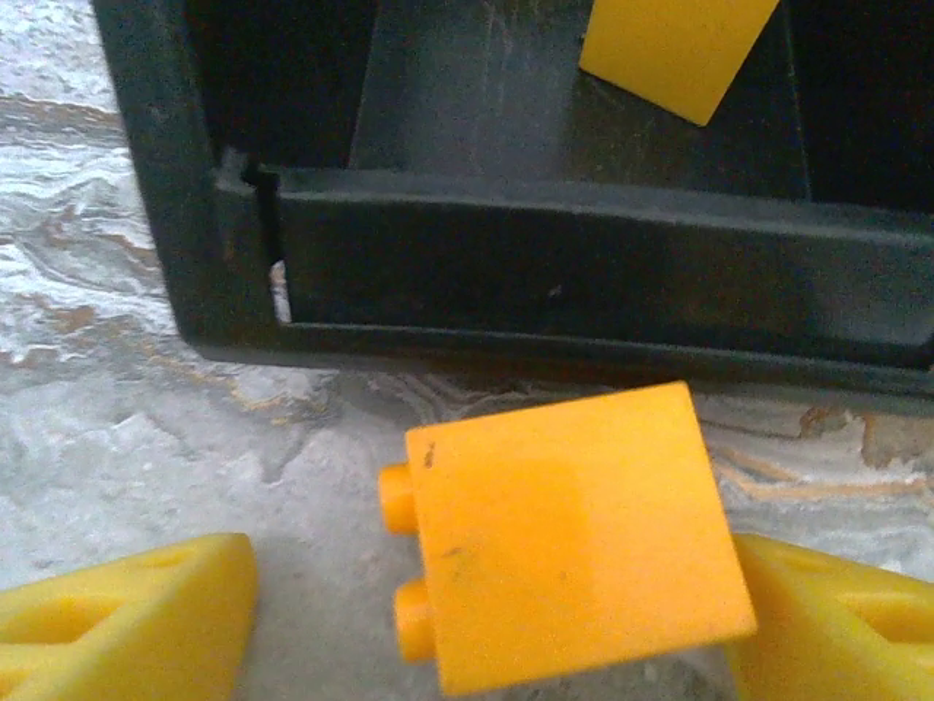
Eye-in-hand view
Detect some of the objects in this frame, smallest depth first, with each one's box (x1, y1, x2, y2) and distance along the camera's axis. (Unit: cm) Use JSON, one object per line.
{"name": "yellow toy block", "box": [381, 384, 756, 694], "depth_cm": 7.1}
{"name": "black plastic tray", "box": [95, 0, 934, 403], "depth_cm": 7.2}
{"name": "yellow toy block", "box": [579, 0, 778, 126], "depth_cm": 11.5}

